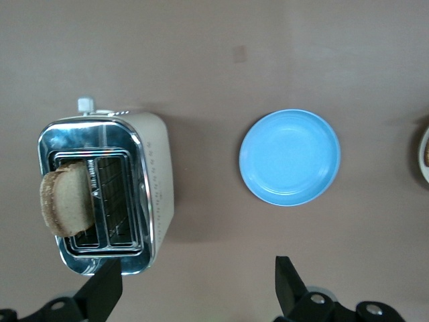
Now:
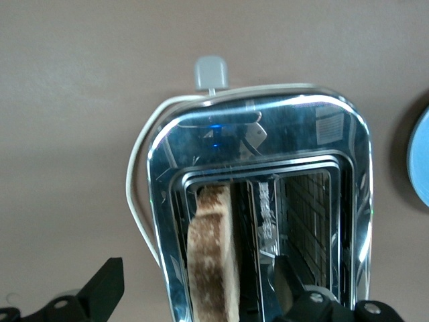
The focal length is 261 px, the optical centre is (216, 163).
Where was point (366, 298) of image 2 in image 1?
[150, 226]
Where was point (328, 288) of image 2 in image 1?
[127, 219]
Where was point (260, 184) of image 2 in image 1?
[88, 160]
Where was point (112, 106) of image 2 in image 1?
[56, 113]
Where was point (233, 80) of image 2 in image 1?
[131, 103]
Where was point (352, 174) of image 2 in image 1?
[129, 159]
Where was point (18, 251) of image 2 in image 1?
out of view
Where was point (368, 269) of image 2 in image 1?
[148, 210]
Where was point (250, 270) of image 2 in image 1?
[89, 204]
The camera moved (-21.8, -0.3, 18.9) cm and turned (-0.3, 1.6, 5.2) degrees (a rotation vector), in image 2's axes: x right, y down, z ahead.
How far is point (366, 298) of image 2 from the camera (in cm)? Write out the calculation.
Match in image 1: (150, 226)
Lens distortion: small
Without the rotation = (150, 226) rotated by (0.3, -1.6, -5.2) degrees = (148, 231)
Parallax in x = 148 - 366 = -218 px
Pixels from centre = 148 - 216 = -68 px
Depth = (focal length * move right - pixels from centre * move ahead) / parallax = (261 * (-21.8) - (-68) * 18.9) / (-218) = (-5689.8 - (-1285.2)) / (-218) = -4404.6 / (-218) = 20.2 cm
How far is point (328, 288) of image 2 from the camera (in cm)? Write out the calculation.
Match in image 1: (127, 219)
Lens distortion: small
Without the rotation = (127, 219) rotated by (0.3, -1.6, -5.2) degrees = (124, 226)
Parallax in x = 124 - 328 = -204 px
Pixels from centre = 124 - 216 = -92 px
Depth = (focal length * move right - pixels from centre * move ahead) / parallax = (261 * (-21.8) - (-92) * 18.9) / (-204) = (-5689.8 - (-1738.8)) / (-204) = -3951 / (-204) = 19.4 cm
